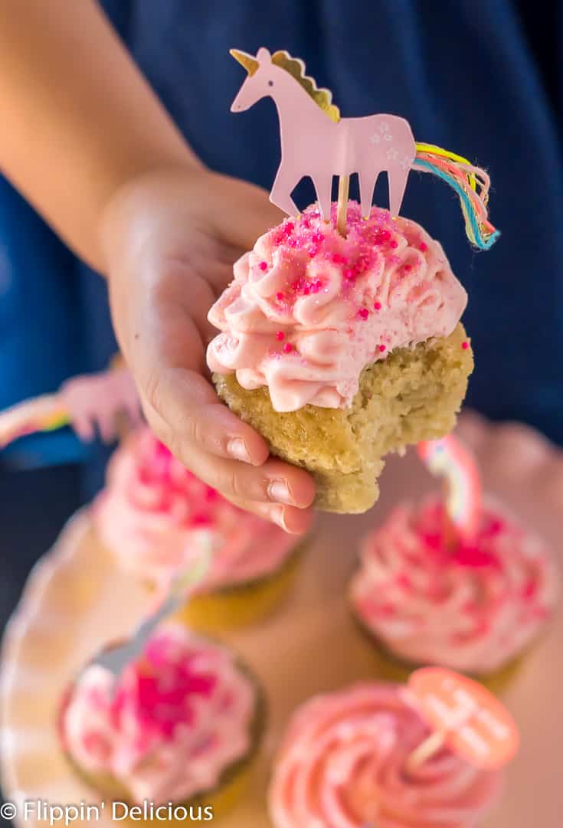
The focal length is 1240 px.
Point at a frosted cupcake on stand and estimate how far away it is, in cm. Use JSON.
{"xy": [453, 579], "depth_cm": 41.5}
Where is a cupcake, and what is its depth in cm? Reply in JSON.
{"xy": [344, 346], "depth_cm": 28.3}
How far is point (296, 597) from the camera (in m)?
0.442
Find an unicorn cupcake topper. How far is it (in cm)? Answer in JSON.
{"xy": [350, 147], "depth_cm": 26.7}
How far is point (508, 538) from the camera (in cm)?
42.6
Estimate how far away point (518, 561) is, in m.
0.422
